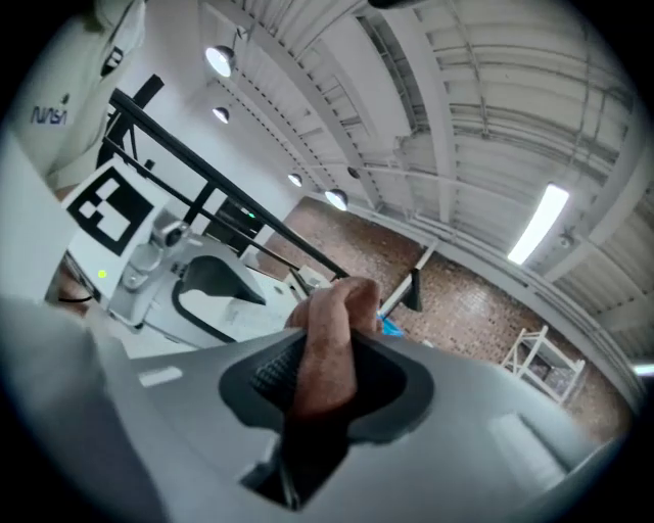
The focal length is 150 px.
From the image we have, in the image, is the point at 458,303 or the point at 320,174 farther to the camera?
the point at 320,174

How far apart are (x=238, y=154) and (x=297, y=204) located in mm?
2930

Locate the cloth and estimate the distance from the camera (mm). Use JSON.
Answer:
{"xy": [329, 342], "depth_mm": 93}

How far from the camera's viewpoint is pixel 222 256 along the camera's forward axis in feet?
0.474

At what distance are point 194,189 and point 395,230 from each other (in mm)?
5727

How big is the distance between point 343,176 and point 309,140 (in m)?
1.381

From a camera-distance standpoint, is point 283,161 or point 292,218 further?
point 292,218

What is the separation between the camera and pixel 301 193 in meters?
6.023

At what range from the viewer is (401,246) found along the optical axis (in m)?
3.147

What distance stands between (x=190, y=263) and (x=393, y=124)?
2298 mm

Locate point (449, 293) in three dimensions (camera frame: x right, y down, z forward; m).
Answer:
(2.056, 0.652, 2.198)

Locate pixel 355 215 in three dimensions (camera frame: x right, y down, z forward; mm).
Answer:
(769, -1185, 4367)

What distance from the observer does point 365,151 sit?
8.797 feet

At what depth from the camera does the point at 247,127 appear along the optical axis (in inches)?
151.55

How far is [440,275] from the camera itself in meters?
2.411

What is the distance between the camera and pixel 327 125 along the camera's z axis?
2.294 m

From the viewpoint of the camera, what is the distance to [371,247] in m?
3.557

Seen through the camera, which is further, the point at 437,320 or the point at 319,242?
the point at 319,242
